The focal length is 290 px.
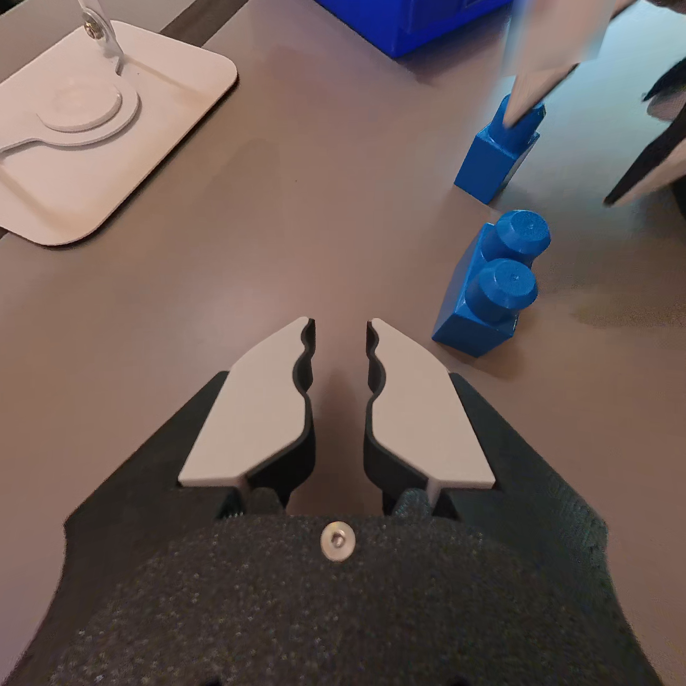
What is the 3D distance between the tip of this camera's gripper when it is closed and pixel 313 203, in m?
0.120

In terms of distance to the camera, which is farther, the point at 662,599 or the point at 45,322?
the point at 45,322

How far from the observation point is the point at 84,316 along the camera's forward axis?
18.0 cm

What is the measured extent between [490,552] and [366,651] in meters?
0.024

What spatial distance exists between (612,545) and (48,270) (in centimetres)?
36.6

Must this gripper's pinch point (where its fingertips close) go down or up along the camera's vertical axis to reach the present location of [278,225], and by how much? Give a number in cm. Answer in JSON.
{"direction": "up", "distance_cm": 7.5}

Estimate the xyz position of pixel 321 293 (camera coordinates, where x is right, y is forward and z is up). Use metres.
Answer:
(-0.014, 0.190, 0.033)

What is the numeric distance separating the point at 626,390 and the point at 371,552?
0.683 ft

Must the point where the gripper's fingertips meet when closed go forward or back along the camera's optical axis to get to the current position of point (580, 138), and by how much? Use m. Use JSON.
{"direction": "forward", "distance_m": 0.101}

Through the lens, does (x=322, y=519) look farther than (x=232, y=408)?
No

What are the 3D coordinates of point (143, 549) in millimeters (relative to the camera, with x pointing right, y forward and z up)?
(-35, 51, -36)

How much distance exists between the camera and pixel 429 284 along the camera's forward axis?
194 millimetres

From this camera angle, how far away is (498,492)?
0.061m

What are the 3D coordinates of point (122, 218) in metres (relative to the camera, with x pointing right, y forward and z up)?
(-0.157, 0.205, 0.089)

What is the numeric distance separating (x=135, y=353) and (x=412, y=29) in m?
0.334

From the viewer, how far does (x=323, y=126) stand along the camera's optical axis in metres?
0.242

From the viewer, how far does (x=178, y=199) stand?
0.212 meters

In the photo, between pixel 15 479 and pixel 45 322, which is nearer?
pixel 15 479

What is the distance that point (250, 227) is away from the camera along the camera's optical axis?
206 millimetres

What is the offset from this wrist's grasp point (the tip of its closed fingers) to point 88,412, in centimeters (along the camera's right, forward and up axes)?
(-14.2, 1.8, -4.8)

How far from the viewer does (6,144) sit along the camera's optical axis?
8.38 inches

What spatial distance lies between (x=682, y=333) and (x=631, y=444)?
3.48 inches

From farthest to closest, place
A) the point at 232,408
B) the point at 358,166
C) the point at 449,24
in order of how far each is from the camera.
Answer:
the point at 449,24
the point at 358,166
the point at 232,408

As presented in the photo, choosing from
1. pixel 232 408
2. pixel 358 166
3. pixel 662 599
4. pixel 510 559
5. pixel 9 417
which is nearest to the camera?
pixel 510 559

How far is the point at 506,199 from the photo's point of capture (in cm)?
22.1

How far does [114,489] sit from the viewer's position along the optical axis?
0.195 ft

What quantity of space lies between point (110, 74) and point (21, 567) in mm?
353
